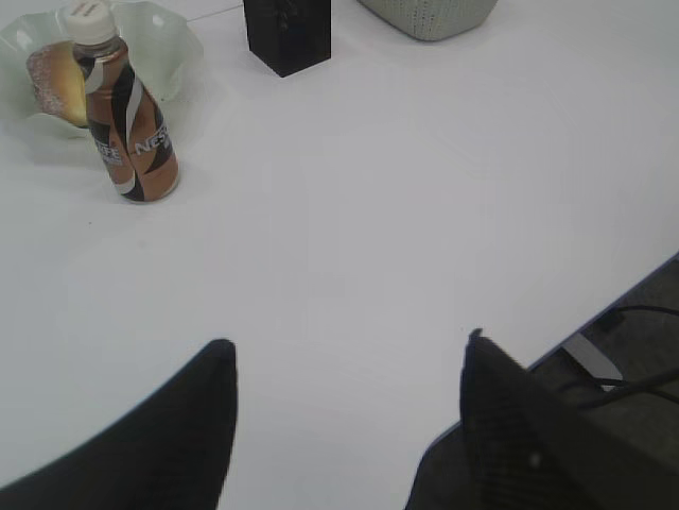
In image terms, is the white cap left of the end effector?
yes
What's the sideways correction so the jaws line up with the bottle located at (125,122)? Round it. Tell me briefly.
I'd say 7 inches left.
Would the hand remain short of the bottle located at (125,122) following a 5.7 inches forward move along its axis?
yes
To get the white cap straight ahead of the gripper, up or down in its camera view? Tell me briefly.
Up, in the camera frame.
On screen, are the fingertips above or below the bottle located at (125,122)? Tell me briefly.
In the 2D image, the fingertips are below the bottle located at (125,122).
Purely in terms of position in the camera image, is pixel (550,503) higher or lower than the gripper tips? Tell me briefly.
Pixel (550,503) is lower in the camera image.
